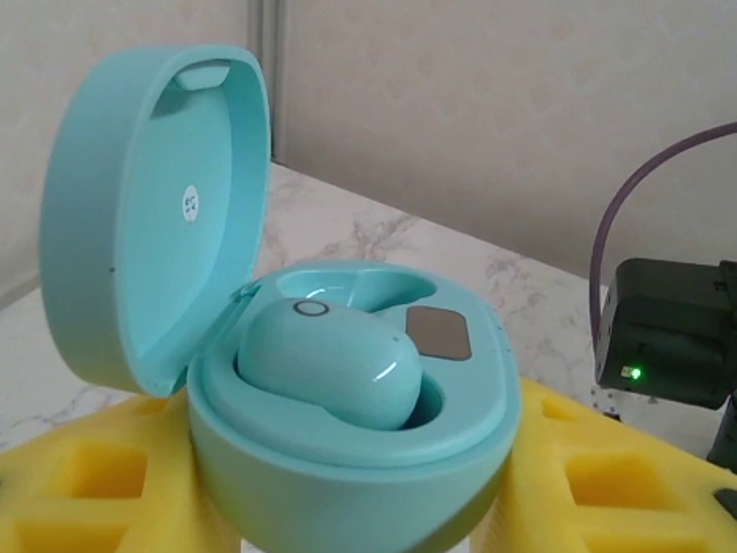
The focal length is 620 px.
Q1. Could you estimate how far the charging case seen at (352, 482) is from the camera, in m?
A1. 0.06 metres

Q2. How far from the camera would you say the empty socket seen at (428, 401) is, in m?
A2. 0.07 metres

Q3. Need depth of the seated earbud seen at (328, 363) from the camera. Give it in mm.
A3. 66 millimetres

